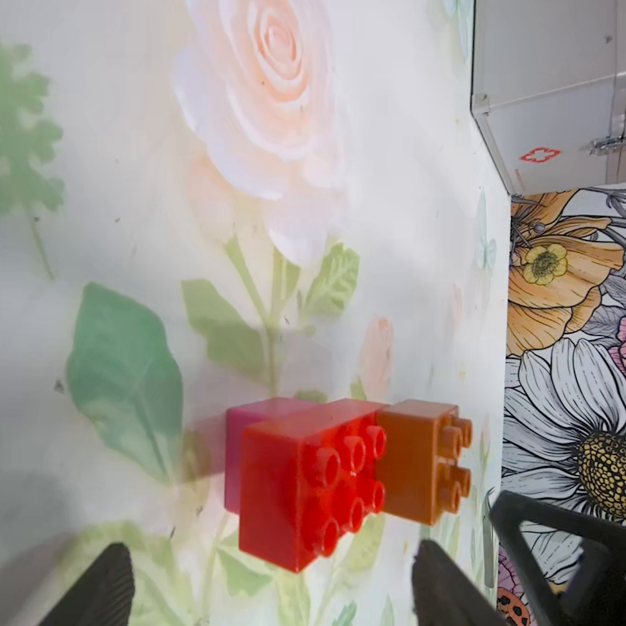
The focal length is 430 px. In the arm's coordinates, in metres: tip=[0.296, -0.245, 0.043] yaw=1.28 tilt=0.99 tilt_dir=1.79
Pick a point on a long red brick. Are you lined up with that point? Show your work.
Long red brick: pixel (306, 484)
Spot straight below the gripper: (160, 514)
Gap right in the picture ≈ 0.015 m
Gap up in the picture ≈ 0.012 m
Picture right, in the arm's axes = (cos(yaw), sin(yaw)) = (cos(1.28), sin(1.28)) = (0.287, 0.958)
Picture up, in the arm's axes = (-sin(yaw), cos(yaw)) = (-0.958, 0.287)
Move = gap right × picture right + gap up × picture up = 0.015 × (0.287, 0.958) + 0.012 × (-0.958, 0.287) = (-0.007, 0.018) m
Goal = tip + move = (0.296, -0.245) + (-0.007, 0.018) = (0.289, -0.227) m
Length of the move = √((-0.007)² + 0.018²) = 0.019 m
Lined up (within 0.02 m)? 0.019 < 0.02, so yes
